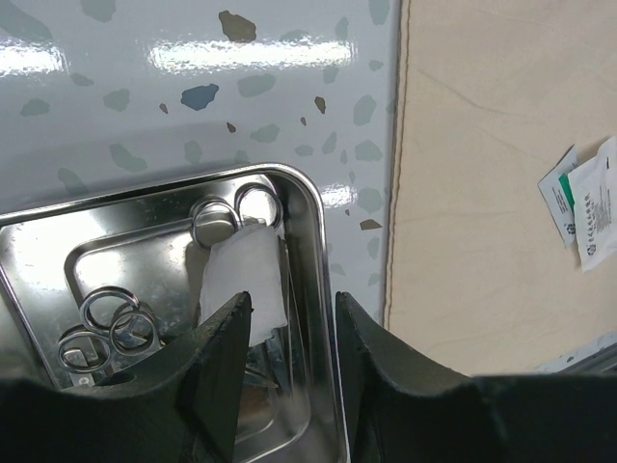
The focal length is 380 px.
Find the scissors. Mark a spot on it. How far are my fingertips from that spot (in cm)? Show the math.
Where the fingertips would meet: at (293, 296), depth ~ 14.8 cm
Scissors: at (120, 342), depth ~ 21.0 cm
Forward = object depth - fingertip depth = 21.0 - 14.8 = 6.2 cm
Right of the fingertips ~ -10.1 cm
Down from the fingertips ~ 3.7 cm
Total distance = sqrt(forward**2 + right**2 + down**2) = sqrt(6.2**2 + (-10.1)**2 + 3.7**2) = 12.4 cm
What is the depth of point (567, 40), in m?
0.277
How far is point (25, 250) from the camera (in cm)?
17.8
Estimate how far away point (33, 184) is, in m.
0.172
